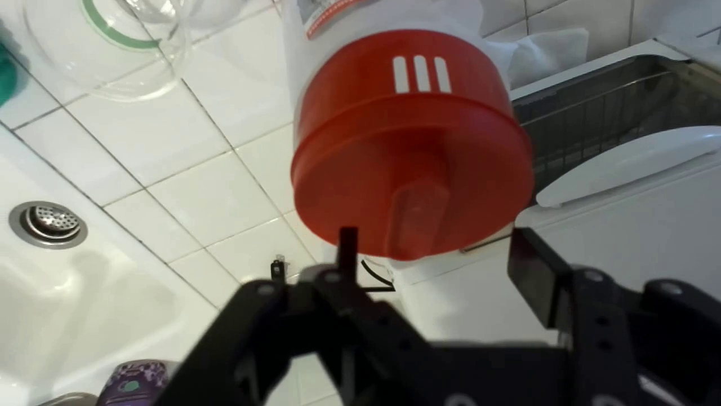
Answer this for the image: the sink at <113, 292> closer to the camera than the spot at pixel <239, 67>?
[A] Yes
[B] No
B
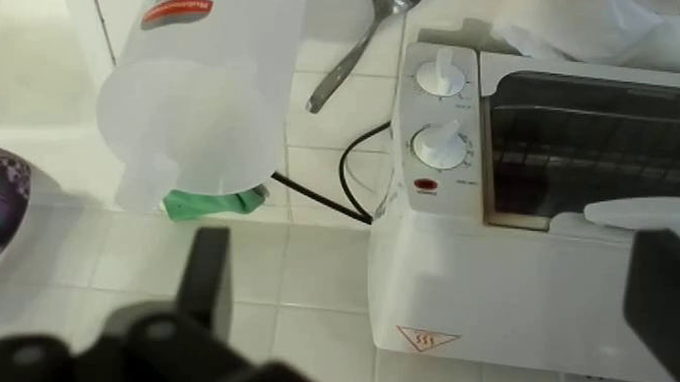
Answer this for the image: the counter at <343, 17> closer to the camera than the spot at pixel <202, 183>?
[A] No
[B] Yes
A
